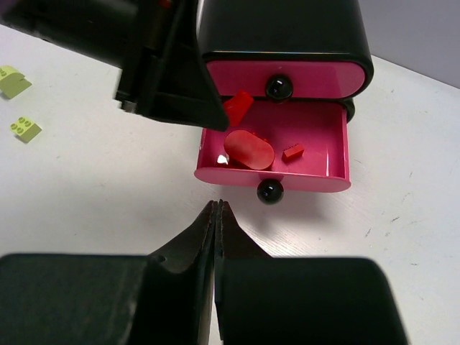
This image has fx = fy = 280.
From the camera's view, a person staring at the dark knob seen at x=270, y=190 hears 'look at the yellow-green lego seen at x=24, y=129'. Which way do they turn, right or left?
A: right
B: left
Answer: B
After swapping the positions of the dark knob and the yellow-green lego seen at x=24, y=129 in an editor, which side of the dark knob is the yellow-green lego seen at x=24, y=129 on, left or right?
A: right
B: left
Answer: A
